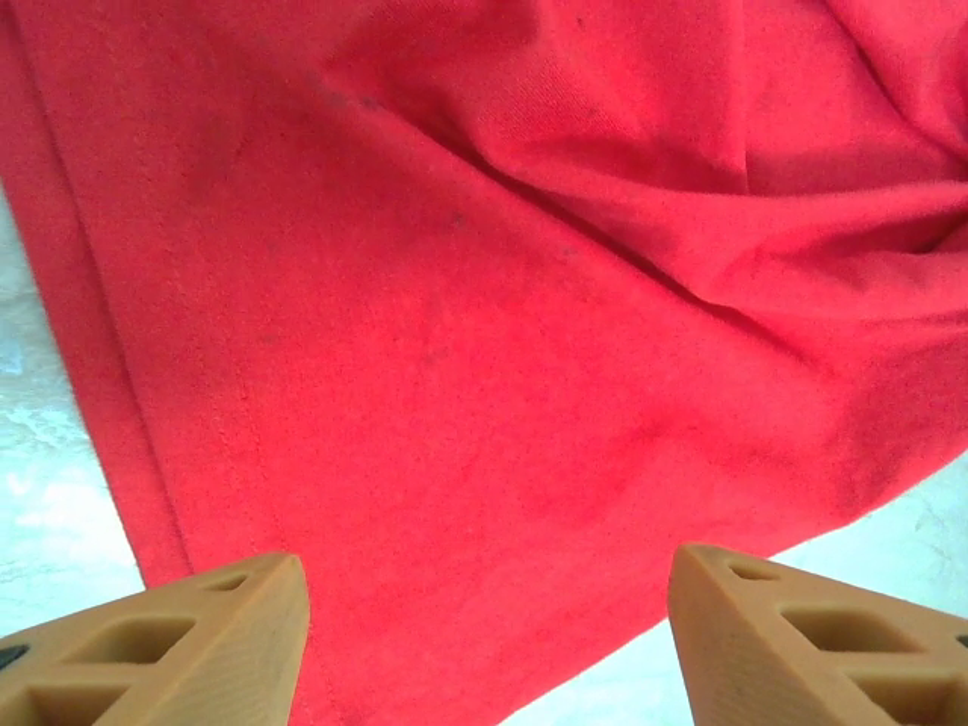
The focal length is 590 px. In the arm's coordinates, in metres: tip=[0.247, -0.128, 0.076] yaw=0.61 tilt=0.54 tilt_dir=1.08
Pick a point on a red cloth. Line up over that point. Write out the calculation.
Red cloth: at (469, 303)
Where the gripper would land: (365, 449)
Error right in the image ≈ 0.026 m
Error up in the image ≈ 0.035 m
Image right, in the arm's axes = (cos(yaw), sin(yaw)) = (cos(0.61), sin(0.61)) = (0.820, 0.573)
Image up, in the arm's axes = (-sin(yaw), cos(yaw)) = (-0.573, 0.820)
Move = error right × image right + error up × image up = 0.026 × (0.820, 0.573) + 0.035 × (-0.573, 0.820) = (0.001, 0.044) m
New position = tip + move = (0.247, -0.128) + (0.001, 0.044) = (0.248, -0.084) m
Distance to move = √(0.001² + 0.044²) = 0.044 m
Lined up to begin with (within 0.02 m)? 0.044 ≥ 0.02, so no
